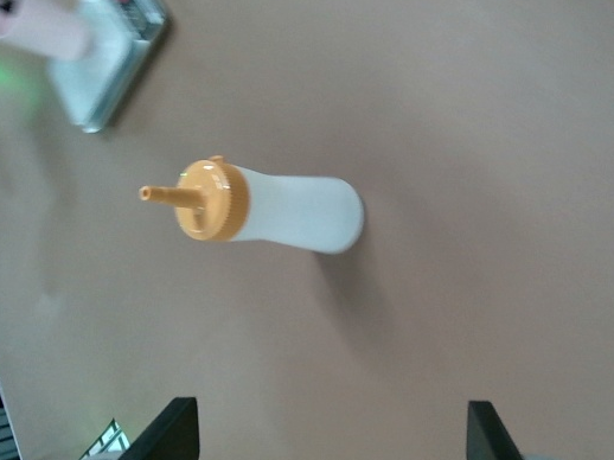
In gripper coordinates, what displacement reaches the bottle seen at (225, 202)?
Left: 3.0 inches; up: 2.8 inches; forward: 5.3 inches.
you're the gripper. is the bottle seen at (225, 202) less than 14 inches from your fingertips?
Yes.
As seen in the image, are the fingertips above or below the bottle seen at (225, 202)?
Below.
